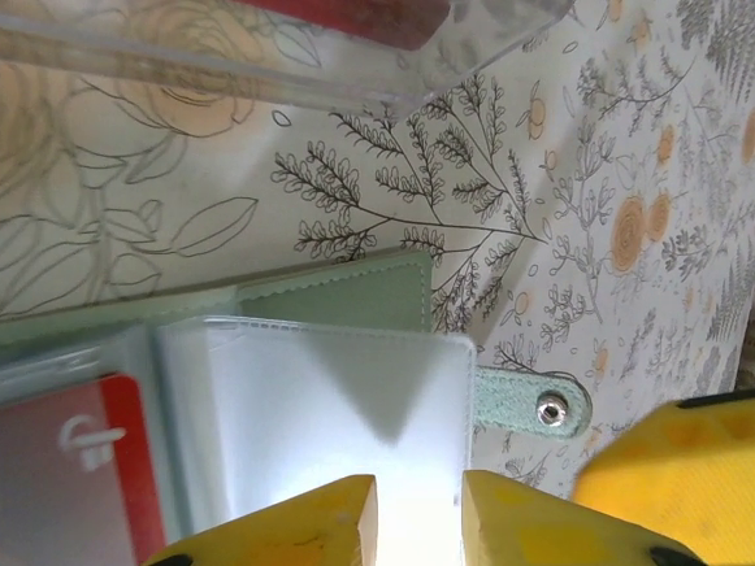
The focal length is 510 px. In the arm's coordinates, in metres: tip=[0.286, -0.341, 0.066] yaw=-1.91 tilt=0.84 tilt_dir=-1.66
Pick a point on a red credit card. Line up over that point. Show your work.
Red credit card: at (127, 435)
Where the gripper would land: (372, 470)
Offset right in the picture ≈ -0.037 m
Offset up in the picture ≈ 0.015 m
Picture right, in the arm's axes = (cos(yaw), sin(yaw)) = (cos(-1.91), sin(-1.91)) = (-0.333, -0.943)
Picture up, in the arm's axes = (-sin(yaw), cos(yaw)) = (0.943, -0.333)
Move = offset right × picture right + offset up × picture up = -0.037 × (-0.333, -0.943) + 0.015 × (0.943, -0.333) = (0.026, 0.030) m
Target = tip + move = (0.286, -0.341) + (0.026, 0.030) = (0.312, -0.311) m
Length of the move = √(0.026² + 0.030²) = 0.040 m
Lined up before the move (within 0.02 m)? 0.040 ≥ 0.02, so no
